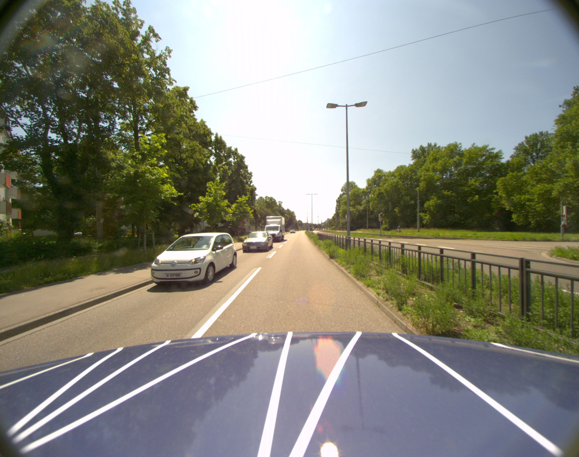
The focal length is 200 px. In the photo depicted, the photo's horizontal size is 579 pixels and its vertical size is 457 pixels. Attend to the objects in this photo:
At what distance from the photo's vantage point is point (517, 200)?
34054 millimetres

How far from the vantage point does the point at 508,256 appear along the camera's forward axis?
36.1 feet

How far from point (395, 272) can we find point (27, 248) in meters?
14.8

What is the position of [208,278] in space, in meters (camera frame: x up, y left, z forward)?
(-1.38, 2.37, 5.87)

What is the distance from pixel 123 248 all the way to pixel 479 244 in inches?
1064

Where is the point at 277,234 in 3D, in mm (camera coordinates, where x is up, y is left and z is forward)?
(-486, 1522, 24309)

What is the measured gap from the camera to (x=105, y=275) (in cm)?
720

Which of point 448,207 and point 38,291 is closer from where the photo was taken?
point 38,291

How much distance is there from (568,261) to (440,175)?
5391 centimetres

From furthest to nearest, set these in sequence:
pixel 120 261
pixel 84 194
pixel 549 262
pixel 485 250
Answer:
pixel 485 250 > pixel 84 194 > pixel 549 262 > pixel 120 261

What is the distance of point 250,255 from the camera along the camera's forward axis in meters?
13.0

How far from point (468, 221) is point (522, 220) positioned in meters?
8.61

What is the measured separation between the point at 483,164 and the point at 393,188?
66.2 feet

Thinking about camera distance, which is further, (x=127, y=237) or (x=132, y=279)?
(x=127, y=237)

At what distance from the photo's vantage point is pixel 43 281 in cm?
596

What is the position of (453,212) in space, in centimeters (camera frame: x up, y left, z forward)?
(468, -4203, 5247)

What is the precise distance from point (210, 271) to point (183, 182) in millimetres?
19810

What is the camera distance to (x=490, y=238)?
2129 centimetres

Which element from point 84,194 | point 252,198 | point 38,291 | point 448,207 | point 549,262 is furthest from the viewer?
point 448,207

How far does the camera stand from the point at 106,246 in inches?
479

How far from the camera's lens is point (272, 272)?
781 centimetres

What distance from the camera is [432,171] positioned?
197 feet

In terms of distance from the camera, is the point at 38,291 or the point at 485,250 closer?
the point at 38,291
